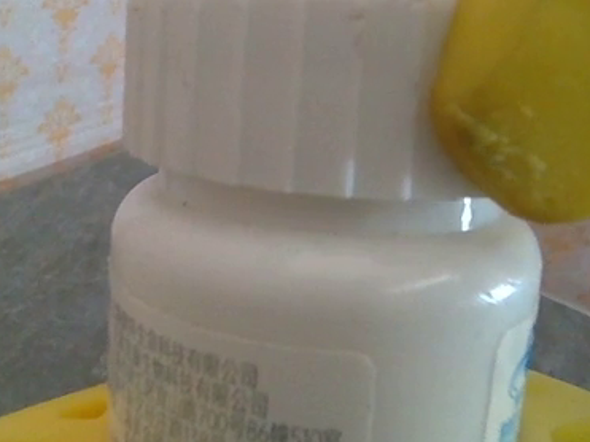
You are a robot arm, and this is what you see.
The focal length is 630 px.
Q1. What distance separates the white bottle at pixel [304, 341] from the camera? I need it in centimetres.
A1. 5.1 centimetres

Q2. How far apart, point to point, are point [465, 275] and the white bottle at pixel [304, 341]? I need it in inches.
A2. 0.6 inches

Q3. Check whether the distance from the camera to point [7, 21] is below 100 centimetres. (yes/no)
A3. yes

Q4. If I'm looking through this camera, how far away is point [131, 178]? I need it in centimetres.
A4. 64.2 centimetres

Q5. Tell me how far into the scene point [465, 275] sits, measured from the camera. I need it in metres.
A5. 0.054 metres

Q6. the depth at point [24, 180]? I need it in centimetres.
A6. 59.2 centimetres

